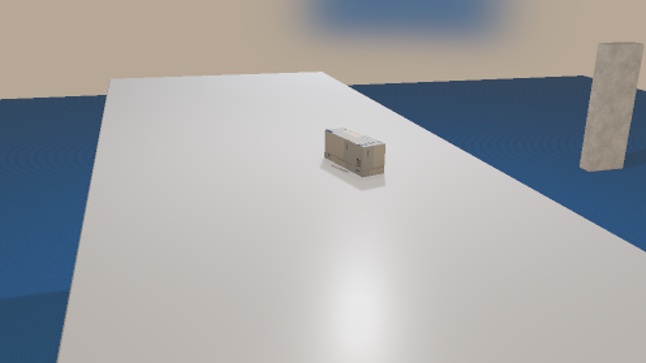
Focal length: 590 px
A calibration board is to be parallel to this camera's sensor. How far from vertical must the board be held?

20 degrees

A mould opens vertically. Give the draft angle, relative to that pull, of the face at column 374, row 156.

0 degrees

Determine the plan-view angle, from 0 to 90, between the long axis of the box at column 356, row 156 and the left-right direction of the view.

59 degrees

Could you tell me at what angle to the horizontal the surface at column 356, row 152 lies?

89 degrees

